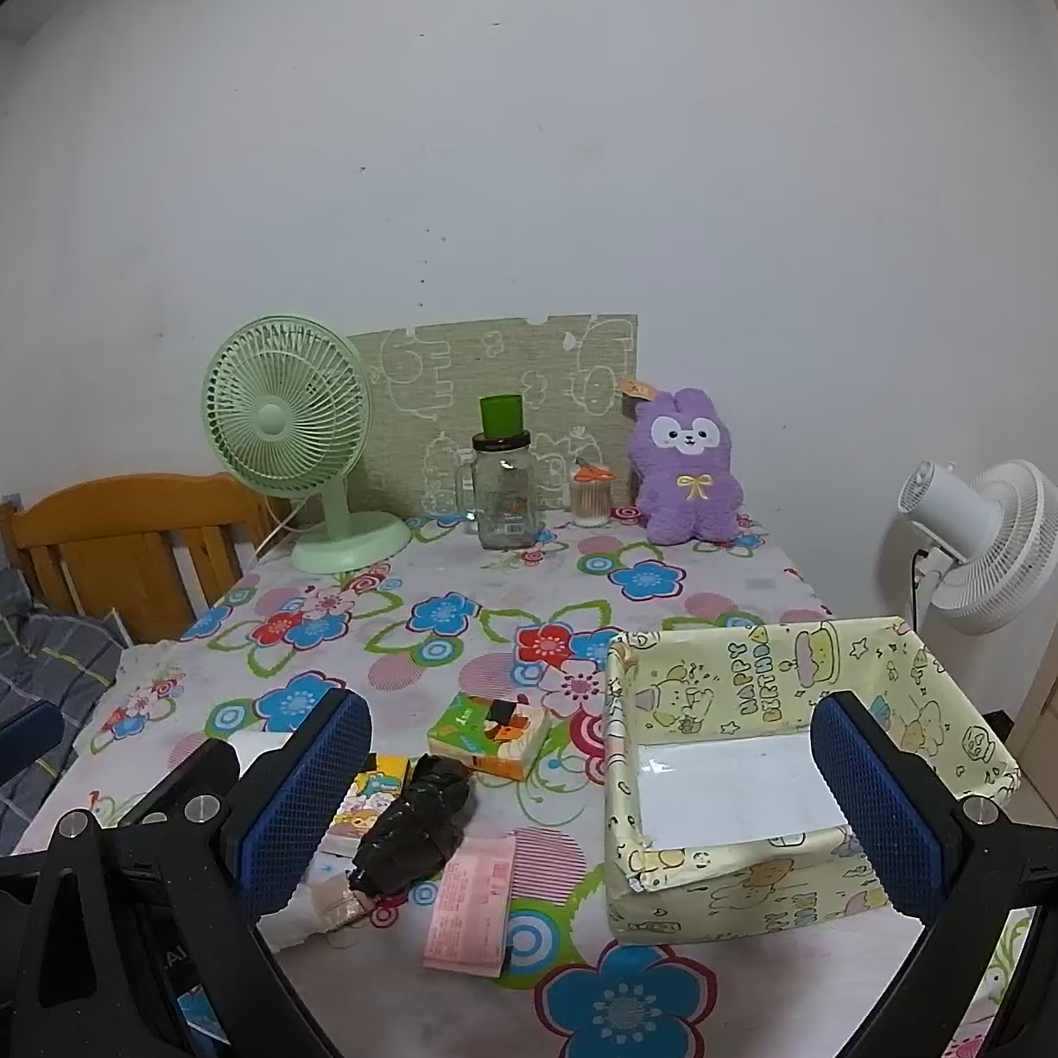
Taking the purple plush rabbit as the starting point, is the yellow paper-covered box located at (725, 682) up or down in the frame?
down
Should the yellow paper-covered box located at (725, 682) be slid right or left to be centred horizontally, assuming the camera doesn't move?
left
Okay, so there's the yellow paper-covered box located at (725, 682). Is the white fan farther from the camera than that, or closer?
farther
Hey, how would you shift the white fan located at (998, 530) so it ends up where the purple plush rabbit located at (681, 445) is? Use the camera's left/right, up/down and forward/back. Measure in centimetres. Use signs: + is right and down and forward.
[-49.3, -10.7, 4.7]
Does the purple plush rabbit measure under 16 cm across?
Yes.
